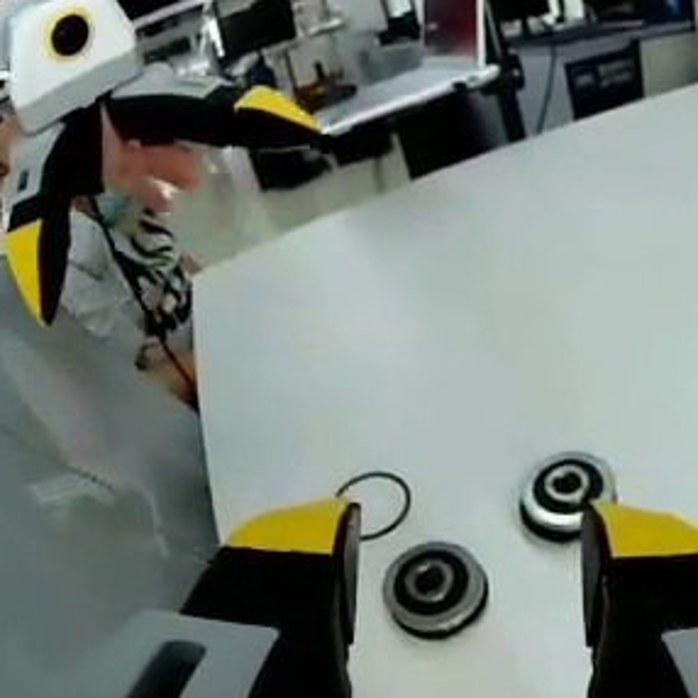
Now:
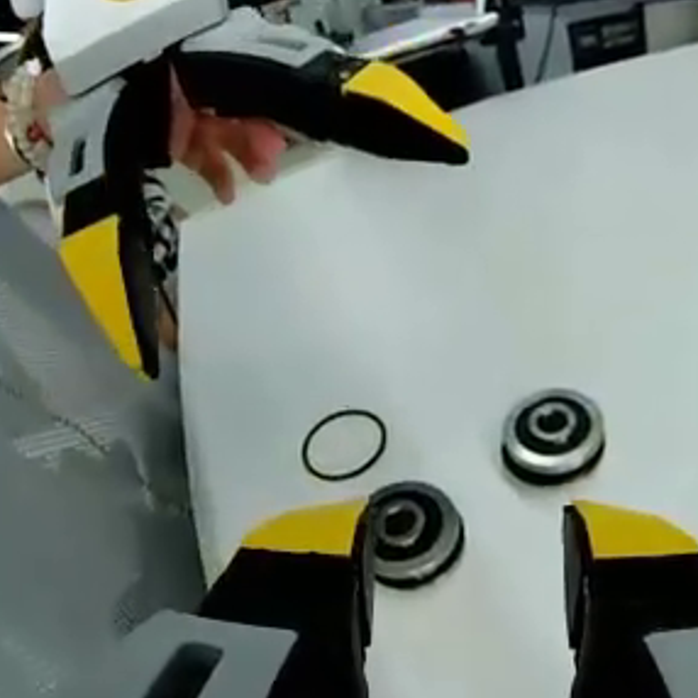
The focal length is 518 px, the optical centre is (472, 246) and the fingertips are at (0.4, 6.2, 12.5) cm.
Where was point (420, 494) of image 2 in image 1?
[447, 553]
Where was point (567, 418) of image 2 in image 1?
[580, 479]
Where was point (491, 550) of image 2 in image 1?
[513, 605]
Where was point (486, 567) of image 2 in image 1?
[509, 621]
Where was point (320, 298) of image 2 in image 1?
[336, 356]
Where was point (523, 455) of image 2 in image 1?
[541, 514]
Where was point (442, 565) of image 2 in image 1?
[468, 618]
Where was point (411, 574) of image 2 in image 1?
[439, 627]
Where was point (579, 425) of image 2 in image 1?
[592, 486]
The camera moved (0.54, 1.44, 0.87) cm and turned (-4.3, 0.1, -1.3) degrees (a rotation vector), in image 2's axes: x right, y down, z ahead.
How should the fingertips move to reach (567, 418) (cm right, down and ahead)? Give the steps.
Same point in image 1: (580, 479)
Lens distortion: too large to triangulate
Depth ≈ 19.7 cm
Right of the camera ≈ 3.8 cm
Down from the camera ≈ 6.9 cm
From the fingertips = (right, down, depth) − fingertips = (3.8, 6.9, 19.7) − (0.4, 6.2, 12.5) = (3.4, 0.7, 7.2) cm
Is that point where the fingertips would close? no
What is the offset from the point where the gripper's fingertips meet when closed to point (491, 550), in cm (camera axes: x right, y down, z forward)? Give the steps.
Same point in image 1: (513, 605)
Lens distortion: too large to triangulate
Depth ≈ 17.1 cm
Right of the camera ≈ 0.7 cm
Down from the camera ≈ 11.4 cm
From the fingertips = (right, down, depth) − fingertips = (0.7, 11.4, 17.1) − (0.4, 6.2, 12.5) = (0.3, 5.2, 4.6) cm
Is that point where the fingertips would close? no
